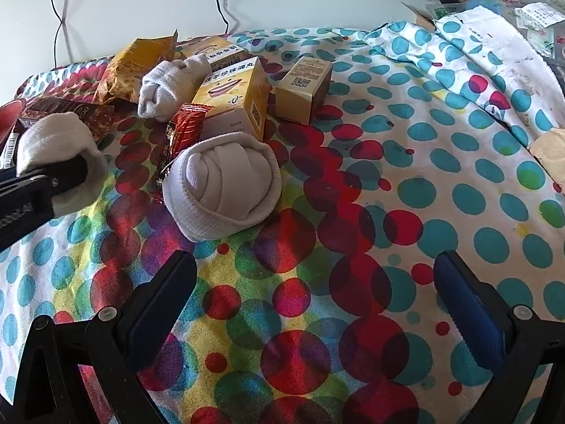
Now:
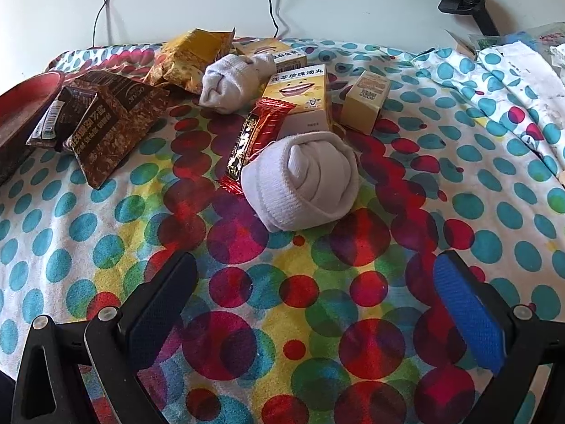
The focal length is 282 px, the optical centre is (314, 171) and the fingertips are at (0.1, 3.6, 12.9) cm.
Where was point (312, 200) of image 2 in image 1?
[217, 209]
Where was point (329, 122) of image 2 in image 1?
[259, 117]
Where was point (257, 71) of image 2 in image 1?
[190, 74]
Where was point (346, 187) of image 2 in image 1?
[268, 188]
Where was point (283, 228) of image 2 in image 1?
[200, 238]
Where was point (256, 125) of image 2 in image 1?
[174, 133]
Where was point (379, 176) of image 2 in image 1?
[312, 170]
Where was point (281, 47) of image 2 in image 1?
[222, 44]
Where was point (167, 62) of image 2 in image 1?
[111, 78]
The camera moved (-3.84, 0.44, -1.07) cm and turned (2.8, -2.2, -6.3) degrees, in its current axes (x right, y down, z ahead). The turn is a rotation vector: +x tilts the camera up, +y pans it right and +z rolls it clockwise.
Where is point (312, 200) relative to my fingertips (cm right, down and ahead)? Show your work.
Same point in image 1: (217, 209)
Lens distortion: small
Without the rotation = (217, 209) rotated by (-2.8, 2.2, 6.3) degrees = (224, 212)
Parallax in x = 224 − 312 = -88 px
Pixels from centre = 224 − 314 = -90 px
Depth = (focal length × move right − pixels from centre × move ahead) ÷ parallax = (282 × (-3.84) − (-90) × (-1.07)) ÷ (-88) = (-1082.88 − 96.3) ÷ (-88) = -1179.18 ÷ (-88) = 13.4 cm
Right of the camera = (x − centre x) × depth ÷ focal length = (312 − 314) × 13.4 ÷ 282 = -0.1 cm
Down from the camera = (y − centre y) × depth ÷ focal length = (200 − 171) × 13.4 ÷ 282 = 1.4 cm
Offset = (right, down, depth) − fingertips = (-0.1, 1.4, 13.4) − (0.1, 3.6, 12.9) = (-0.2, -2.2, 0.5) cm
If I closed now, would that point be between the fingertips? no
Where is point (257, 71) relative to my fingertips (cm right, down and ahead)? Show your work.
Same point in image 1: (190, 74)
Lens distortion: too large to triangulate
Estimated depth ≈ 23.0 cm
Right of the camera ≈ -5.0 cm
Down from the camera ≈ -8.7 cm
Offset = (right, down, depth) − fingertips = (-5.0, -8.7, 23.0) − (0.1, 3.6, 12.9) = (-5.1, -12.3, 10.1) cm
If I closed now, would that point be between the fingertips? no
